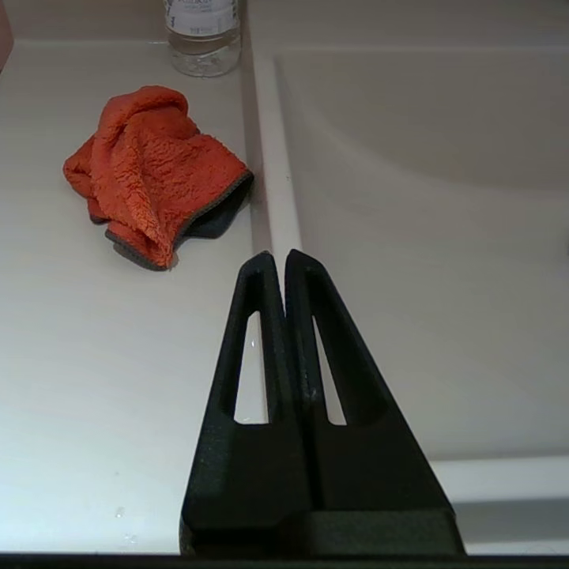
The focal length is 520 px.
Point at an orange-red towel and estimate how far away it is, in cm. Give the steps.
Location: (161, 180)
Endpoints: (100, 116), (207, 236)
Size in pixels = sqrt((207 - 100)**2 + (236 - 116)**2) = 161 px
True size ~ 10.0 cm
Distance = focal length * true size / size in pixels = 520 * 10.0 / 161 = 32.3 cm
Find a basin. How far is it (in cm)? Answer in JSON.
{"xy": [471, 148], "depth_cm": 44.9}
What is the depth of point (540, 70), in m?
0.413
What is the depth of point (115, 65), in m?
0.491
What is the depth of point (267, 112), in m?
0.346
